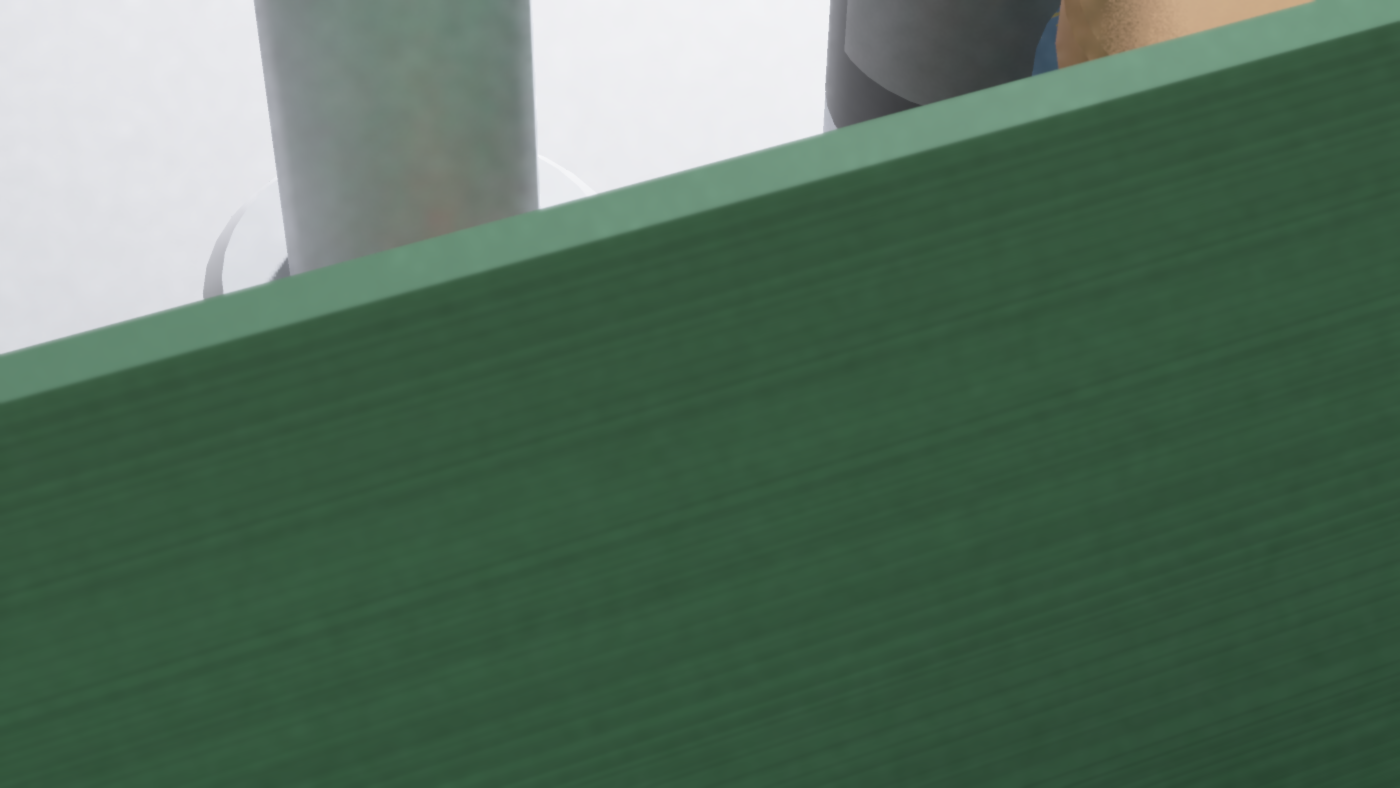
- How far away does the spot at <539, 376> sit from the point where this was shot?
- approx. 30.5 cm
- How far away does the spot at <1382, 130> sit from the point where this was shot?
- approx. 33.0 cm
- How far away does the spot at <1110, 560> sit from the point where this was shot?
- approx. 37.3 cm
